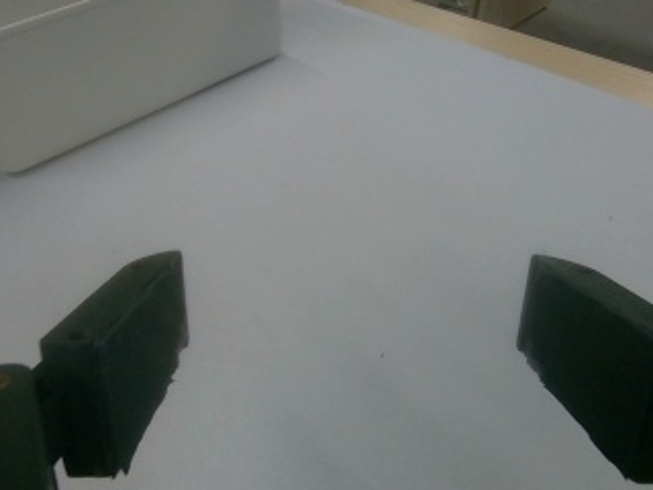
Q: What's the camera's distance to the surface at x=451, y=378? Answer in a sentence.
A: The depth of the surface at x=451, y=378 is 20.2 cm.
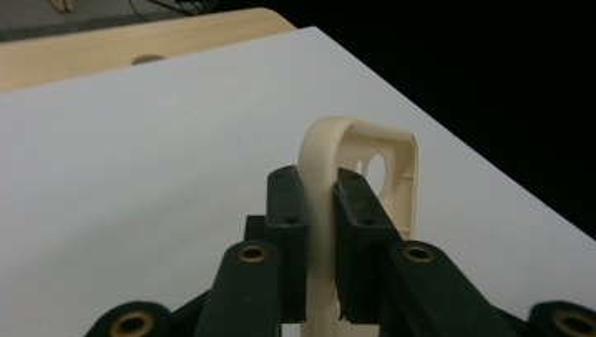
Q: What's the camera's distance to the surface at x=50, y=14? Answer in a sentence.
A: The depth of the surface at x=50, y=14 is 140.3 cm.
